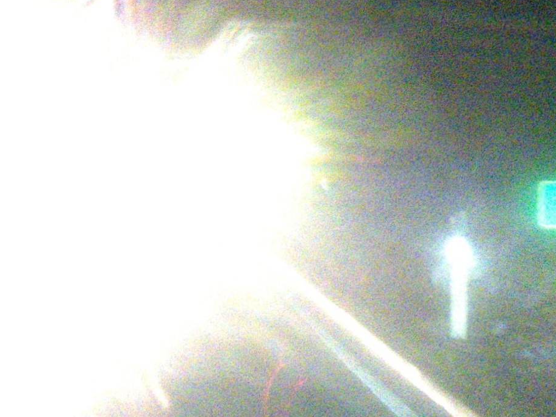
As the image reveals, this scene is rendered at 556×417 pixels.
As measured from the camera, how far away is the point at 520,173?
15698 millimetres

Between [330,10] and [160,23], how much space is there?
5.41 m

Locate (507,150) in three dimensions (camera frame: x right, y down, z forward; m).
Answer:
(1.71, -0.43, 15.71)

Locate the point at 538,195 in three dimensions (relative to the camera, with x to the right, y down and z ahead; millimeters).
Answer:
(1947, -95, 15706)

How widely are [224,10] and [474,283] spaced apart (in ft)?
163

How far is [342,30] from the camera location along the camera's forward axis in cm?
6634

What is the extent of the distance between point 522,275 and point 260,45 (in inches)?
2003

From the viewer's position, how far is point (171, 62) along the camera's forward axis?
66423 mm

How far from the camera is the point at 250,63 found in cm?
6639

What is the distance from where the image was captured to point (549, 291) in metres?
15.7

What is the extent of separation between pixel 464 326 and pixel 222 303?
49.3 meters

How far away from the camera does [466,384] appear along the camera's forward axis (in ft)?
51.3

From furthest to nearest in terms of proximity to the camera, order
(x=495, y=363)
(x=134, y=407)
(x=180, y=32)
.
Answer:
1. (x=180, y=32)
2. (x=495, y=363)
3. (x=134, y=407)

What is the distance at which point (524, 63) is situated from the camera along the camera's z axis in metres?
15.6

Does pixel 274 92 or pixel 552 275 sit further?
pixel 274 92

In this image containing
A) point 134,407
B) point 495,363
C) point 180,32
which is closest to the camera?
point 134,407

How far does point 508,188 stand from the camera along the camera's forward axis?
51.3 feet

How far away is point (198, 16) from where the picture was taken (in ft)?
217

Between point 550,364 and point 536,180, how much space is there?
1.37m

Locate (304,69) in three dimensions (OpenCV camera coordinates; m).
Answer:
(0.84, -4.37, 66.43)

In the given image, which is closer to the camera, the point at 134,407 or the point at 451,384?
the point at 134,407

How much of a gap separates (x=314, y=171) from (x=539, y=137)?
50859 mm
